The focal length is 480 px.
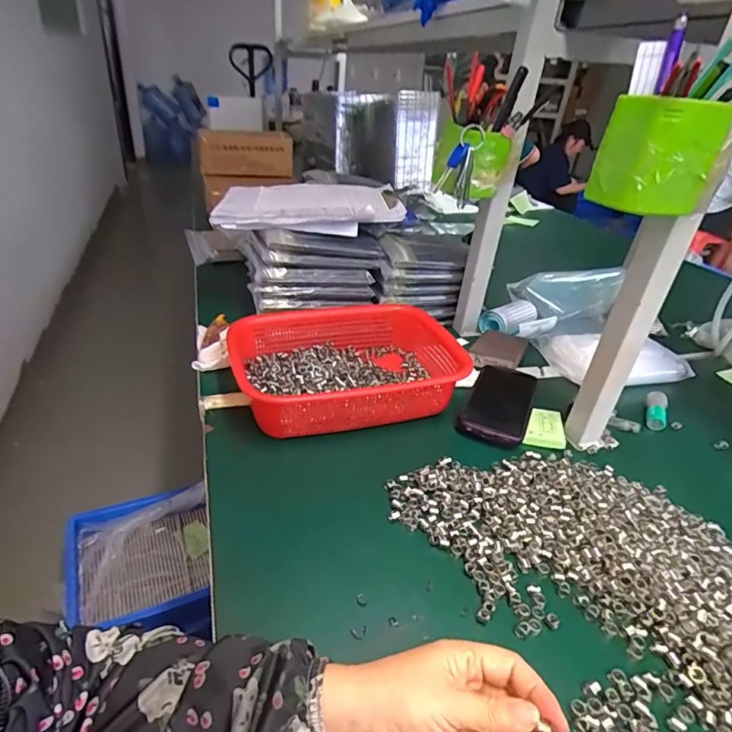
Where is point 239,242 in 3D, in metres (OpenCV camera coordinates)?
(-0.300, -0.287, 1.111)

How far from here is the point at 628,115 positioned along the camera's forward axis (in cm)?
41.4

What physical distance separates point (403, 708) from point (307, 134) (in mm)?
2777

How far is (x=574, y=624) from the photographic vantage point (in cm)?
39.3

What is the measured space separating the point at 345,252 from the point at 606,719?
2.096 ft

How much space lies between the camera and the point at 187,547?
3.480 feet

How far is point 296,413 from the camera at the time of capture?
524 millimetres

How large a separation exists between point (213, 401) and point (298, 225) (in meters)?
0.316

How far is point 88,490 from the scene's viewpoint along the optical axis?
5.357ft

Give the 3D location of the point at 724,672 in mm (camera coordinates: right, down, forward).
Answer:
(263, 226, 357)

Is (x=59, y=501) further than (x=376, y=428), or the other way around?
(x=59, y=501)

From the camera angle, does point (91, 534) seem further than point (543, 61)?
Yes

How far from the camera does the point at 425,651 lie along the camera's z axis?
291 mm

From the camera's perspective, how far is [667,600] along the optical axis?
398 millimetres

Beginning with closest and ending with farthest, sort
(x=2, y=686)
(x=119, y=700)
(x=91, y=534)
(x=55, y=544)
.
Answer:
(x=2, y=686)
(x=119, y=700)
(x=91, y=534)
(x=55, y=544)

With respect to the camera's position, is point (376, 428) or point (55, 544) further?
point (55, 544)

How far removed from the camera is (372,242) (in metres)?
0.777

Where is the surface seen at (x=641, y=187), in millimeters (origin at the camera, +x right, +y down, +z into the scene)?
(222, -145, 407)

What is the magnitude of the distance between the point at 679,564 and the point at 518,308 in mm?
513

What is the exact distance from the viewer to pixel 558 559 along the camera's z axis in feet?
1.437

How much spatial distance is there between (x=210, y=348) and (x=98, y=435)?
139.9 centimetres

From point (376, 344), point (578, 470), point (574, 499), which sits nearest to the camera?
point (574, 499)

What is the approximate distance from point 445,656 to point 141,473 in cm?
173.5
